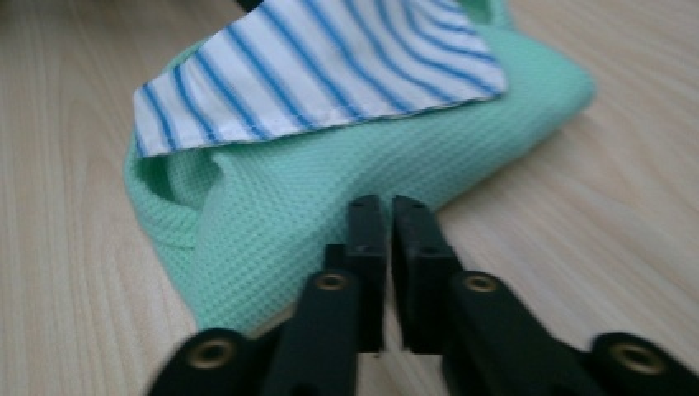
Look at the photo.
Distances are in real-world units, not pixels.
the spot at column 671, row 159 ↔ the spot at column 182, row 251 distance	176mm
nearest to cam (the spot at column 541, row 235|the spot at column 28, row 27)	the spot at column 541, row 235
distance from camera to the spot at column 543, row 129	121mm
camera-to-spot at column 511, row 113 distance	118mm
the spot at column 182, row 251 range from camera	112mm
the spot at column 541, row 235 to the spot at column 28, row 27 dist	306mm
